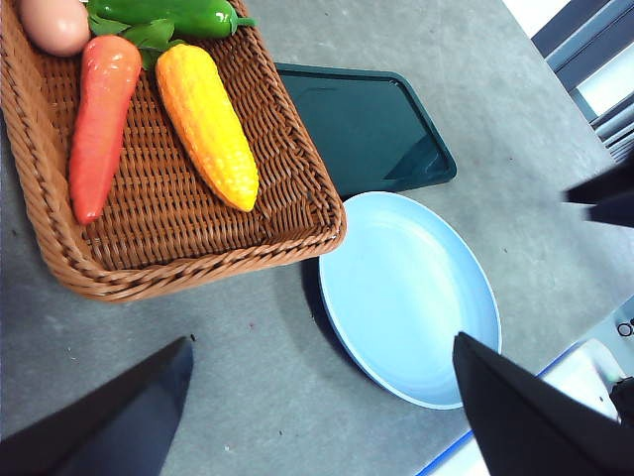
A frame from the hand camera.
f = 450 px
**find the forward offset of the brown wicker basket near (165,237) from the fingertips along the gripper's axis
(in cm)**
19.0 centimeters

**find the forward offset of the carrot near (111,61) from the fingertips along the gripper's axis
(in cm)**
22.5 centimeters

**find the forward offset of the plate near (403,283) from the fingertips along the gripper's axis
(in cm)**
28.4 centimeters

**find the forward offset of the green pepper from the fingertips along the gripper's axis
(in cm)**
30.0 centimeters

**find the forward offset of the corn from the fingertips along the gripper's axis
(in cm)**
22.8 centimeters

